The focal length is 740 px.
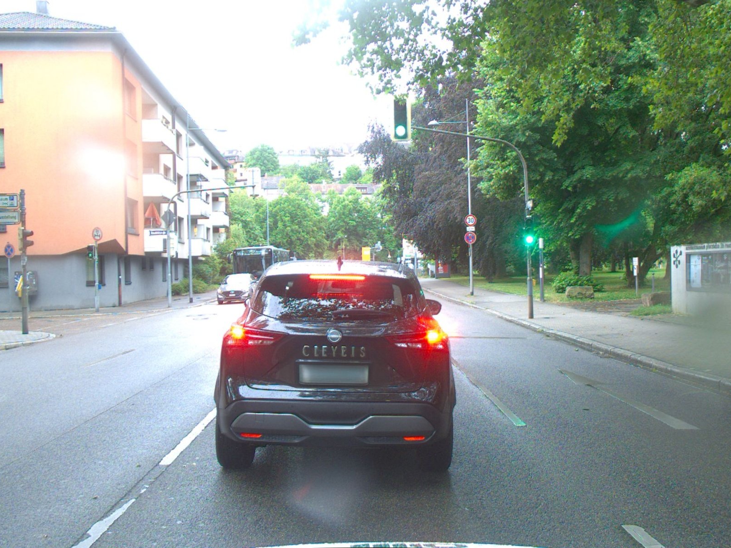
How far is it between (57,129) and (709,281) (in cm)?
2761

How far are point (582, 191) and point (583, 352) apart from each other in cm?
2071

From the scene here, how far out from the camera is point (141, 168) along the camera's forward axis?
1520 inches

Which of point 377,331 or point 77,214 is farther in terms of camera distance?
point 77,214

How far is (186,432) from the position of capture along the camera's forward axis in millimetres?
7128

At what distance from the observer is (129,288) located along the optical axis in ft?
122

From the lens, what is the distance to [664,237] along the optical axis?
109 ft

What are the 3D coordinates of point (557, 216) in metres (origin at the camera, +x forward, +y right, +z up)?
(35.12, 9.15, 2.61)

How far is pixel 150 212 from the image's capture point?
3938 centimetres

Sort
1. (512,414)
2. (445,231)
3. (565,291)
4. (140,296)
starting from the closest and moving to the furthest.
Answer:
(512,414), (565,291), (140,296), (445,231)

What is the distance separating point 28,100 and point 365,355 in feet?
108

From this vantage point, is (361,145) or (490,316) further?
(361,145)

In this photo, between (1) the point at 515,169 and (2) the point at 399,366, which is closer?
(2) the point at 399,366

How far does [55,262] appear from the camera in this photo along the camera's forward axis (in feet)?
110

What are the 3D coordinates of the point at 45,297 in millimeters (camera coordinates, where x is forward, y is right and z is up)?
(33471, -14500, -991)

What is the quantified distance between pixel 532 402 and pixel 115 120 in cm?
2922

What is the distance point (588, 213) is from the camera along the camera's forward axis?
33085 mm

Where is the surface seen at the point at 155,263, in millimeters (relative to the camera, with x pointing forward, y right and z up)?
(43138, -12283, 572)

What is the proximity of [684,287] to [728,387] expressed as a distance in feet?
36.4

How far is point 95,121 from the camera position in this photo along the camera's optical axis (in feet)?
109

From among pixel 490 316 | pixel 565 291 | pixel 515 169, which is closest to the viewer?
pixel 490 316

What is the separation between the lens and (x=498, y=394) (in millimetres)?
9417

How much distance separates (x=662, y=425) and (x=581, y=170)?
26.4 m
